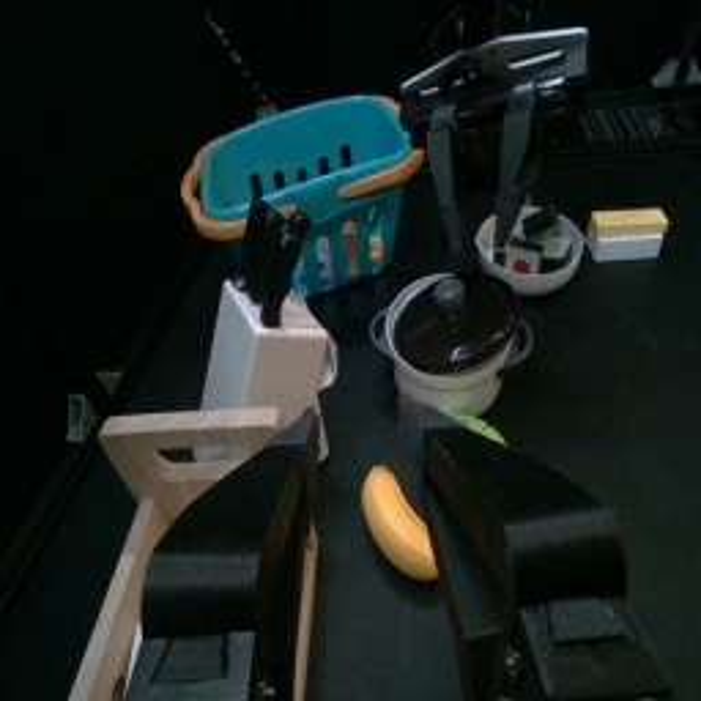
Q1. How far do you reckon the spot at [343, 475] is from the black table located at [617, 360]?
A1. 26 centimeters

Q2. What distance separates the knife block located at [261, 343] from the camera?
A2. 29 centimeters

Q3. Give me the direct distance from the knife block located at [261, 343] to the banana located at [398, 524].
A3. 13 centimeters

